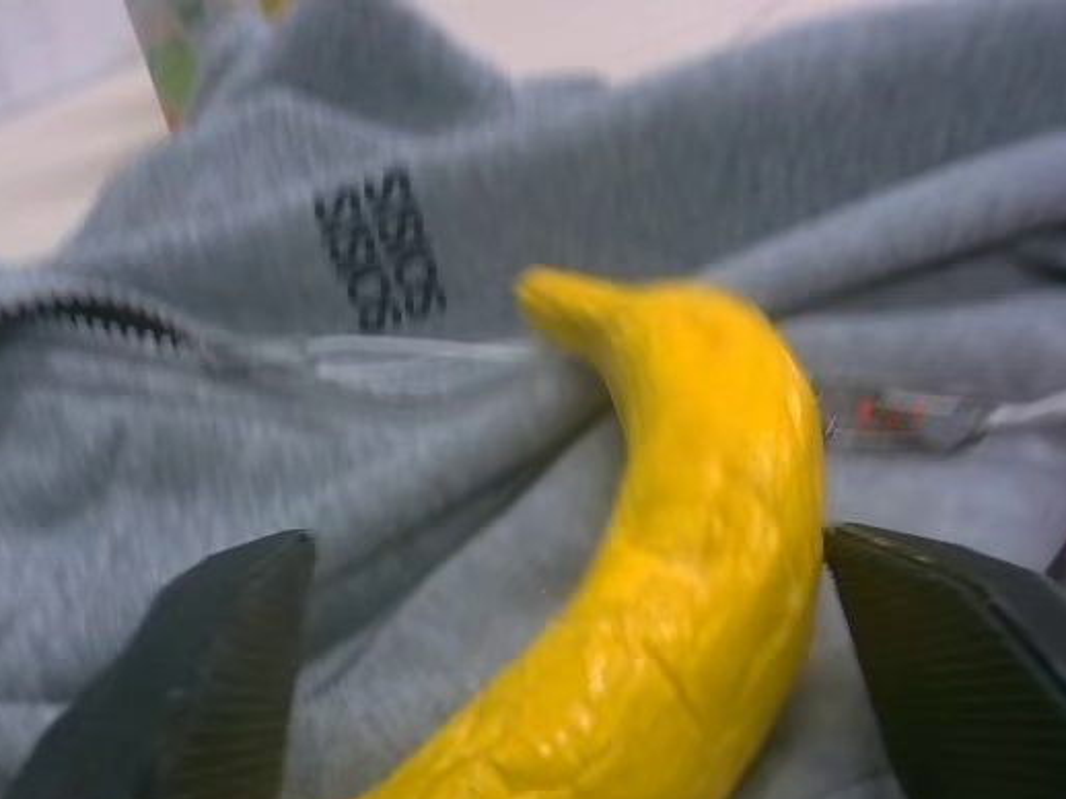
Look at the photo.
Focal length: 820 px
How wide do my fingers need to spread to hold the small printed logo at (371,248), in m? 0.021
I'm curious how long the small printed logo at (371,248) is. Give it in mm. 31
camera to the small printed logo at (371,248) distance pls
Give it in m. 0.170
